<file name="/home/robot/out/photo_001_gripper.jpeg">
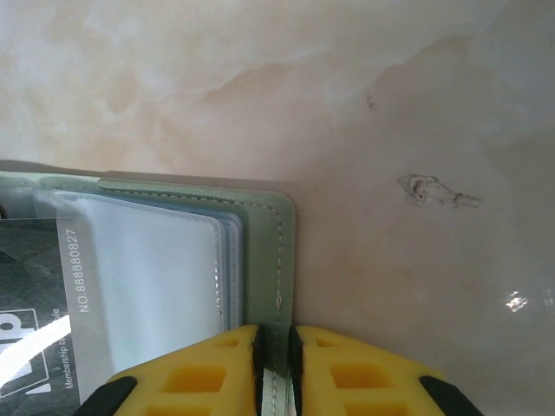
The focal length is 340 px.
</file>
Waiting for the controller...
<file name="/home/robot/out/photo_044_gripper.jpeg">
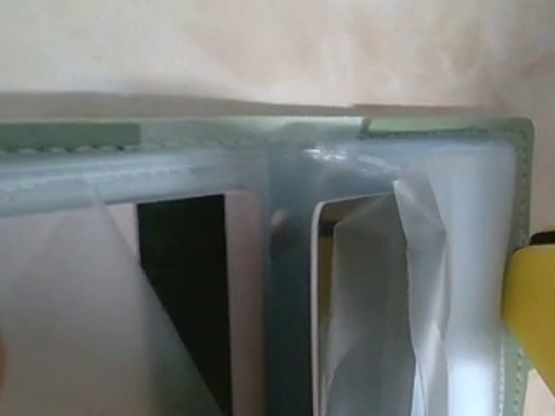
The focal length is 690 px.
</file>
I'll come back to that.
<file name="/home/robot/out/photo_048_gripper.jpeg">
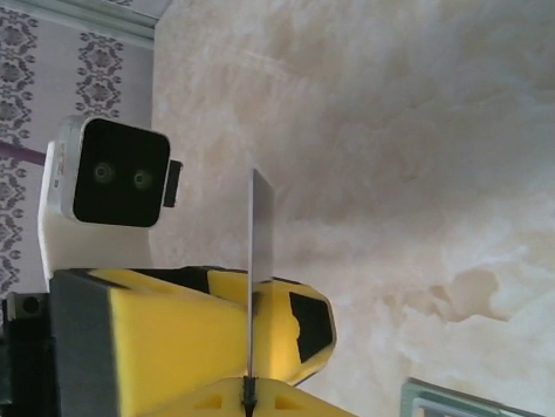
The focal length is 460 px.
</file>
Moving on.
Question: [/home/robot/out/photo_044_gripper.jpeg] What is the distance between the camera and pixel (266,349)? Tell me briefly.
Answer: Approximately 100 millimetres.

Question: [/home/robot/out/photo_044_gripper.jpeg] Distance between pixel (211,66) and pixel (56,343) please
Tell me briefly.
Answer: Just about 41 millimetres.

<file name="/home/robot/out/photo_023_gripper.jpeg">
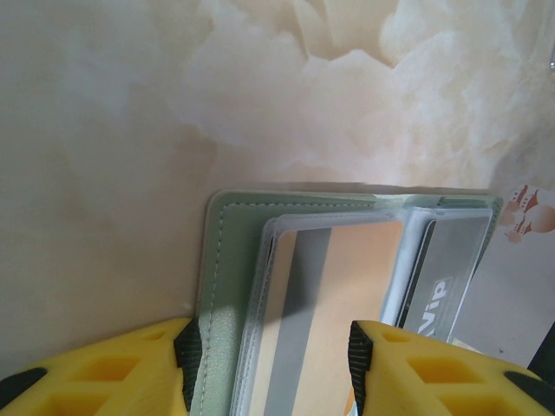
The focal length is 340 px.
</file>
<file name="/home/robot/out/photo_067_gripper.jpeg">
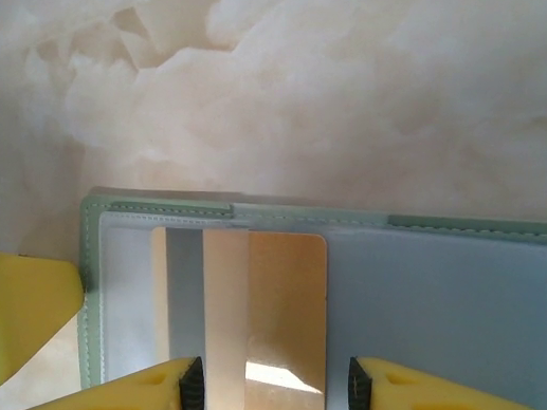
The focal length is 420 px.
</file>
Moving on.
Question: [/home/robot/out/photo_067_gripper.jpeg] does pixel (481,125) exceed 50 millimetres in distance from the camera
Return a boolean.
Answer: True

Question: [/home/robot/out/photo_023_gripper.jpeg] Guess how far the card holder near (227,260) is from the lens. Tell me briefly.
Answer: Somewhere near 89 millimetres.

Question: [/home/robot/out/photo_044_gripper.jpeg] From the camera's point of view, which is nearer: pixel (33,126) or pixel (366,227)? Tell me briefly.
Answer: Pixel (33,126), by the look of it.

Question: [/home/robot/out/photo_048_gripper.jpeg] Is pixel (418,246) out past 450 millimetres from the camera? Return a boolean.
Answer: False

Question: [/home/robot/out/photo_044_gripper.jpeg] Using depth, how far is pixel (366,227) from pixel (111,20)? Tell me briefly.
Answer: Somewhere around 51 millimetres.

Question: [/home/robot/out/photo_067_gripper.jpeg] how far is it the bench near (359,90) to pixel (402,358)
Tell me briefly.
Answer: Around 70 millimetres.

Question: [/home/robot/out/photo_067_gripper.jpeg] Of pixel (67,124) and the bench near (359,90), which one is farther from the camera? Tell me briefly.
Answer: It's pixel (67,124).

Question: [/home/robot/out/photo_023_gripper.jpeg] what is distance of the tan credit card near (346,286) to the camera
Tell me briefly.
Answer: Its depth is about 111 millimetres.

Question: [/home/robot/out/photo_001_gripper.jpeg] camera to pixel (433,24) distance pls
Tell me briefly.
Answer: Looks like 65 millimetres.

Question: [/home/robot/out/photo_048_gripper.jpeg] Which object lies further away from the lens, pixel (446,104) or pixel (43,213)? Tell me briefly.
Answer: Pixel (446,104).

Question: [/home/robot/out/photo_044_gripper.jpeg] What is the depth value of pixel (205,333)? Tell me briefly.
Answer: 92 millimetres, roughly.

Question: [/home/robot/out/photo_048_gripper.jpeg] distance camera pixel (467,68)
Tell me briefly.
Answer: It's roughly 259 millimetres from the lens.

